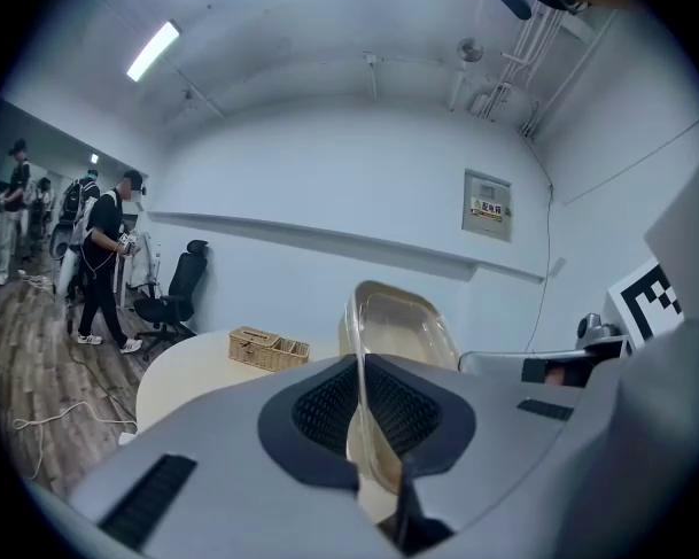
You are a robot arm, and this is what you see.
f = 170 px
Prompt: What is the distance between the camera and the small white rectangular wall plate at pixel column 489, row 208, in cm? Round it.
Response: 107

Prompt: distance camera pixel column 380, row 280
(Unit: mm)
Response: 1306

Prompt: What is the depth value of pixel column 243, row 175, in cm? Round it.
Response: 140

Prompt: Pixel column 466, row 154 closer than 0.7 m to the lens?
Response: No

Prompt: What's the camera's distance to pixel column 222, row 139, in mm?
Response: 1498

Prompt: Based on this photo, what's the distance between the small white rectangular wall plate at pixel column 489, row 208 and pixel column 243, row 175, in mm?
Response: 2232

